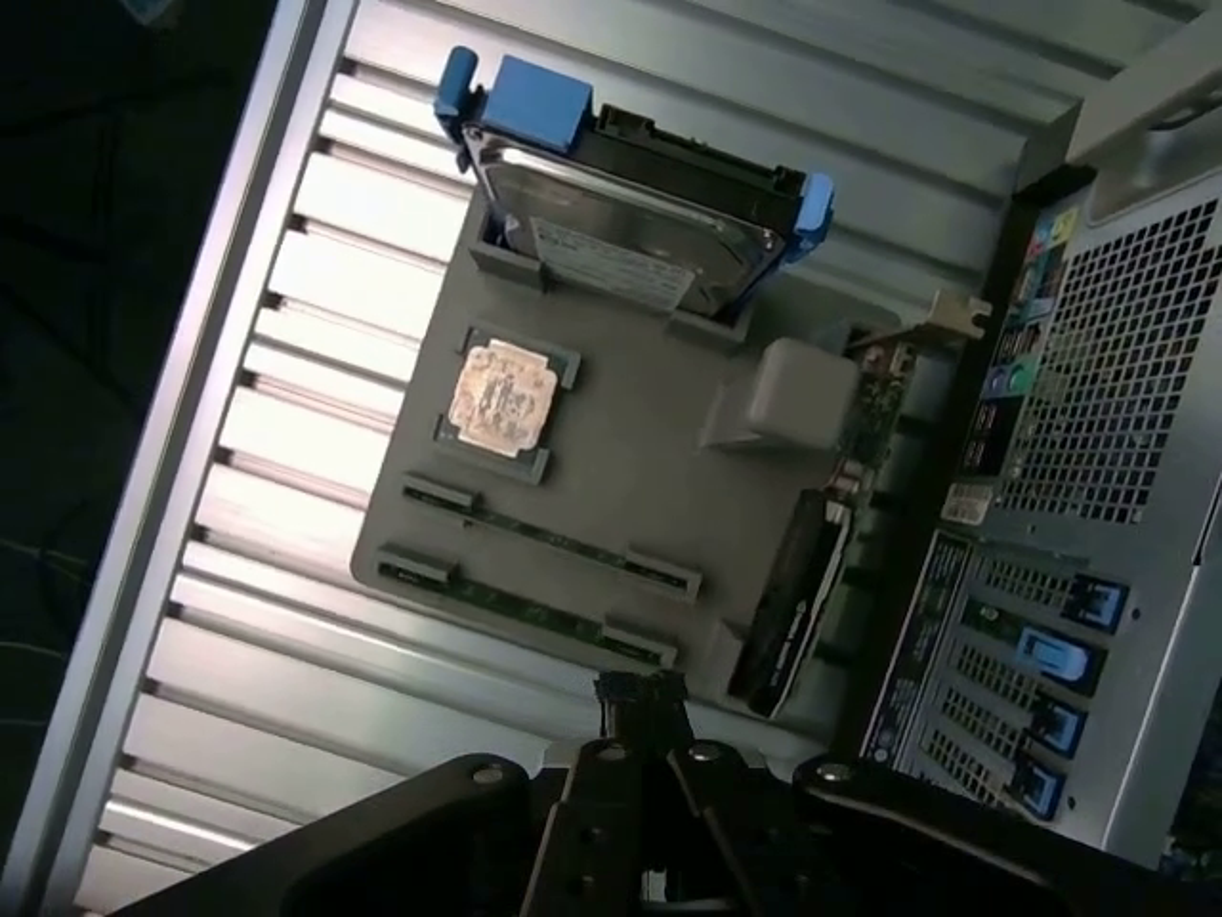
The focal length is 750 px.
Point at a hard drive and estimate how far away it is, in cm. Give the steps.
Pixel: (634, 211)
Edge pixels: (447, 132), (783, 263)
Size in the image = √((783 − 447)² + (263 − 132)²) = 361 px
Real size ≈ 11.1 cm
Distance = focal length × real size / size in the image = 750 × 11.1 / 361 = 23.1 cm
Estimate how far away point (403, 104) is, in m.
0.365
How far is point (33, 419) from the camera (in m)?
1.173
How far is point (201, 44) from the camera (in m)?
1.149
